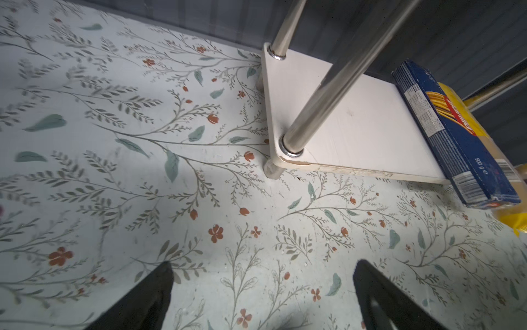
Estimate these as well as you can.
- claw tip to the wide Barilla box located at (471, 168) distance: 33.6 centimetres
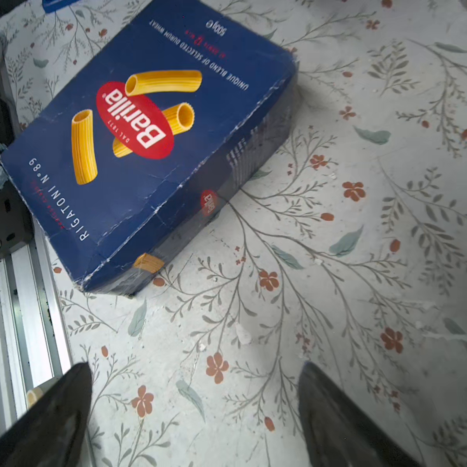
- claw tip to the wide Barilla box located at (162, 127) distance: 14.6 centimetres
